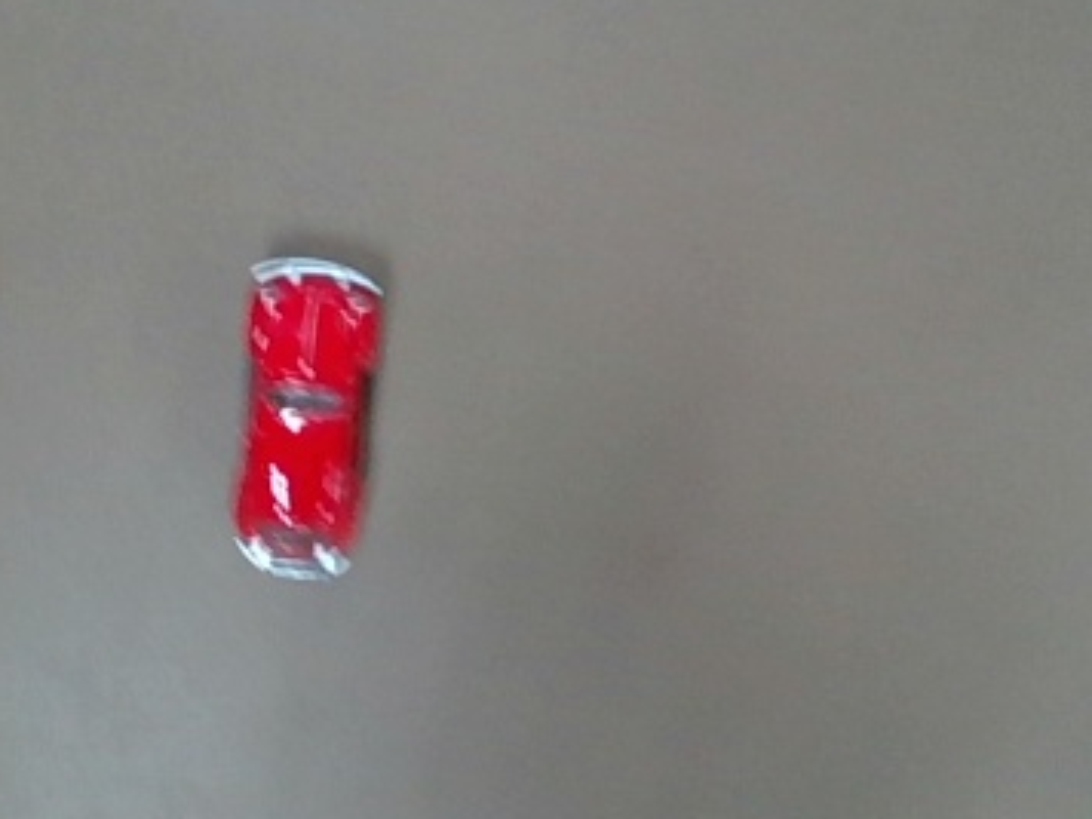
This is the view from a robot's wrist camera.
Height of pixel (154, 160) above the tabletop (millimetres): 0
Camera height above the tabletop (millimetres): 418
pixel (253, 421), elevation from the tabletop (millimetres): 15
